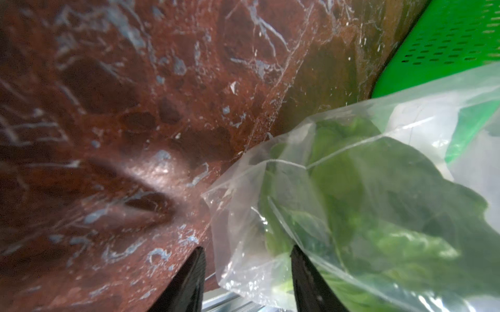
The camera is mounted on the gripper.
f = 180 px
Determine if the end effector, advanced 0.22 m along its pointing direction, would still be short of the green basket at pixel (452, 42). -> no
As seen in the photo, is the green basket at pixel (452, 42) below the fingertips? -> no
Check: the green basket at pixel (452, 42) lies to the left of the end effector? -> no
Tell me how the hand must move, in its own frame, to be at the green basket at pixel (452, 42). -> 0.203 m right, then 0.103 m up, then 0.141 m forward
